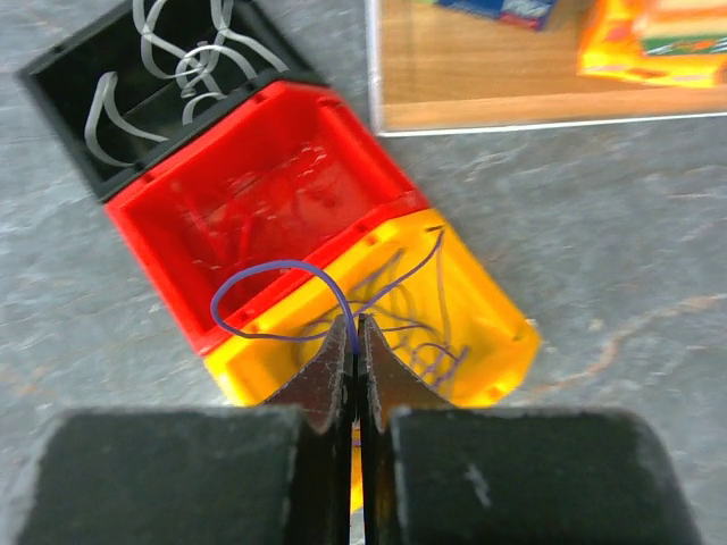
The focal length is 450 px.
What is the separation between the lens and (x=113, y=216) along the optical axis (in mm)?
281

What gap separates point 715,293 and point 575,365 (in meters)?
0.120

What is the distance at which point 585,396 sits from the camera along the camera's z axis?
0.320 meters

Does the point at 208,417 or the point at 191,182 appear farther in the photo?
the point at 191,182

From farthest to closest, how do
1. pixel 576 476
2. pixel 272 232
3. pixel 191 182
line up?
pixel 272 232
pixel 191 182
pixel 576 476

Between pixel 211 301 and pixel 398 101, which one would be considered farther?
pixel 398 101

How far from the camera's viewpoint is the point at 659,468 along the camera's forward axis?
31 millimetres

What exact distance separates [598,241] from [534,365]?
0.355 feet

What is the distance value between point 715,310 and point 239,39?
41.0cm

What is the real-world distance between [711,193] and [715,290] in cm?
7.7

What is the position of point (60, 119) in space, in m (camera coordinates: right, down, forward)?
(-0.203, -0.104, 0.296)

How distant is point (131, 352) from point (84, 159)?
0.147 metres

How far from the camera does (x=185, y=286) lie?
285mm

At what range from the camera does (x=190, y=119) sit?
1.221 ft

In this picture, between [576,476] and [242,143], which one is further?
[242,143]

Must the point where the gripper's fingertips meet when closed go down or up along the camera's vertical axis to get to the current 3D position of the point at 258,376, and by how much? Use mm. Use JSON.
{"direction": "down", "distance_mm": 45}

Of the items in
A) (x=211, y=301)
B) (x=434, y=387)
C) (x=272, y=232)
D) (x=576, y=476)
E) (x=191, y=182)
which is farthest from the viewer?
(x=272, y=232)

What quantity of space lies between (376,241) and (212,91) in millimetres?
218

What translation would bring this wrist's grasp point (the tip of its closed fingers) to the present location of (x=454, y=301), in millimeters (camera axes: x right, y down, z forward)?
(68, 2, 163)

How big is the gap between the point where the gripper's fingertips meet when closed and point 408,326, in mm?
182

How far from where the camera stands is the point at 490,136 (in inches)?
14.18

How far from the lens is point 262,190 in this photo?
1.160 feet

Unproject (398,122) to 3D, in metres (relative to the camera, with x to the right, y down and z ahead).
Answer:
(0.029, -0.121, 0.355)

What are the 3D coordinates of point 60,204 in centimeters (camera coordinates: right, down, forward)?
(-25.2, -5.7, 36.8)

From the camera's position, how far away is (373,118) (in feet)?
1.186

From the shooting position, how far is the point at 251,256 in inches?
13.62

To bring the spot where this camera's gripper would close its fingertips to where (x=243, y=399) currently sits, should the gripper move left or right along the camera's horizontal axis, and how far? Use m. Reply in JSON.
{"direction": "left", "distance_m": 0.066}
